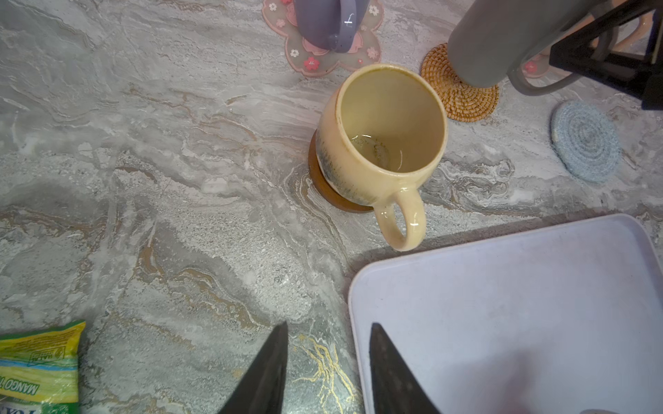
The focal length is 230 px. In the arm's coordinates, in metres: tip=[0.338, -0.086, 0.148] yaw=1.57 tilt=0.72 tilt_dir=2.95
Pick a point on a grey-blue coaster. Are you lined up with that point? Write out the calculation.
Grey-blue coaster: at (585, 141)
Going straight down, the gripper lands at: (307, 294)
Error right in the picture ≈ 0.367 m
Error up in the picture ≈ 0.172 m
Picture right, in the arm's axes = (cos(yaw), sin(yaw)) = (cos(1.57), sin(1.57)) = (0.001, 1.000)
Picture up, in the arm's axes = (-sin(yaw), cos(yaw)) = (-1.000, 0.001)
Move = error right × picture right + error up × picture up = 0.367 × (0.001, 1.000) + 0.172 × (-1.000, 0.001) = (-0.172, 0.367) m
New position = tip + move = (0.338, -0.086) + (-0.172, 0.367) = (0.166, 0.281) m
Distance to move = √((-0.172)² + 0.367²) = 0.405 m
Lined up (within 0.02 m)? 0.405 ≥ 0.02, so no
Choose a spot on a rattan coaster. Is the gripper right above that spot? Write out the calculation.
Rattan coaster: at (470, 102)
Going straight down, the gripper lands at: (307, 294)
Error right in the picture ≈ 0.204 m
Error up in the picture ≈ 0.211 m
Picture right, in the arm's axes = (cos(yaw), sin(yaw)) = (cos(1.57), sin(1.57)) = (0.001, 1.000)
Picture up, in the arm's axes = (-sin(yaw), cos(yaw)) = (-1.000, 0.001)
Move = error right × picture right + error up × picture up = 0.204 × (0.001, 1.000) + 0.211 × (-1.000, 0.001) = (-0.211, 0.204) m
New position = tip + move = (0.338, -0.086) + (-0.211, 0.204) = (0.127, 0.118) m
Distance to move = √((-0.211)² + 0.204²) = 0.293 m
Lined up (within 0.02 m)? 0.293 ≥ 0.02, so no
